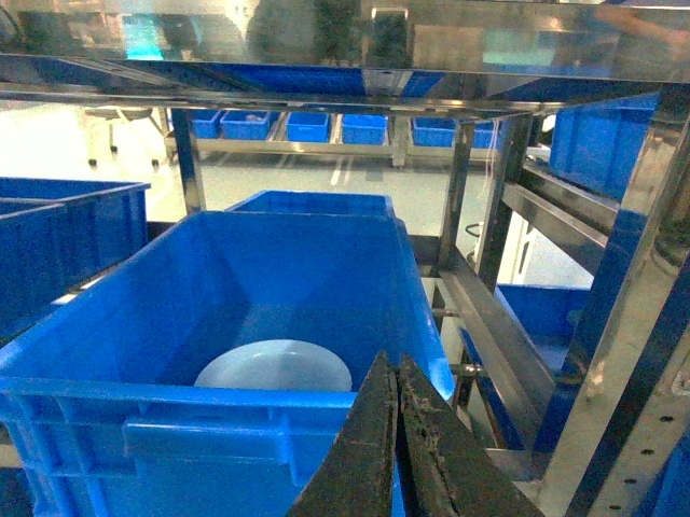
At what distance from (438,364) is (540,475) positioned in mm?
258

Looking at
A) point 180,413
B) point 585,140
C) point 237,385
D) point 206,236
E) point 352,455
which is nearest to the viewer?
point 352,455

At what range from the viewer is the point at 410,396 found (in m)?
0.081

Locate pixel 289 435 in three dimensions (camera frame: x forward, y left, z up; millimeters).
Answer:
(272, 40, -105)

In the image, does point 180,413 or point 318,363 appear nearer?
point 180,413

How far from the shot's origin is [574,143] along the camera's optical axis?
890 mm

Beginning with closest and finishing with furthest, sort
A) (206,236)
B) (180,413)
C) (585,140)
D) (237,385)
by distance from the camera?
(180,413), (237,385), (206,236), (585,140)

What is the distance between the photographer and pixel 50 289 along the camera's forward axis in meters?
0.777

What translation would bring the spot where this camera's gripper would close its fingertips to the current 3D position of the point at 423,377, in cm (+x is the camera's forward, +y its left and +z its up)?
(-1.5, -0.5, 0.1)

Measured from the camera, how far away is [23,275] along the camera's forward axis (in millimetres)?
709

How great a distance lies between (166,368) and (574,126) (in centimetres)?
88.9

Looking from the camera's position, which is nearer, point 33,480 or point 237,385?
point 33,480

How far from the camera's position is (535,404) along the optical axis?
0.566m

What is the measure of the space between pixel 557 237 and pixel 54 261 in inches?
36.12

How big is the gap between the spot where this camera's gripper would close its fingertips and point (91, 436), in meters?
0.279

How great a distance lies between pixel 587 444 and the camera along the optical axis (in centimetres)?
43.1

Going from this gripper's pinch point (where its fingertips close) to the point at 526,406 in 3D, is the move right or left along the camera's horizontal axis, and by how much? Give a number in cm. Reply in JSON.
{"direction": "right", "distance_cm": 21.9}

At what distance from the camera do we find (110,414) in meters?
0.280

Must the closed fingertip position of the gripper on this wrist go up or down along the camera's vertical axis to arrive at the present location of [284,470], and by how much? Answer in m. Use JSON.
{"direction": "down", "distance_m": 0.114}

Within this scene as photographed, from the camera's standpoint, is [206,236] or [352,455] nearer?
[352,455]

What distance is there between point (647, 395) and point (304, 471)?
1.043ft

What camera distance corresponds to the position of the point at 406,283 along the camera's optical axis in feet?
1.543

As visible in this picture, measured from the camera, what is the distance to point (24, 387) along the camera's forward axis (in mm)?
274

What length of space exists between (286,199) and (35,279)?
56.3cm

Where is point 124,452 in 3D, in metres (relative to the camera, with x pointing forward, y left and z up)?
(0.281, 0.149, -0.120)

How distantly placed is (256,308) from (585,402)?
0.495 metres

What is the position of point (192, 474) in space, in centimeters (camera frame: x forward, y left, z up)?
(29.8, 11.1, -14.3)
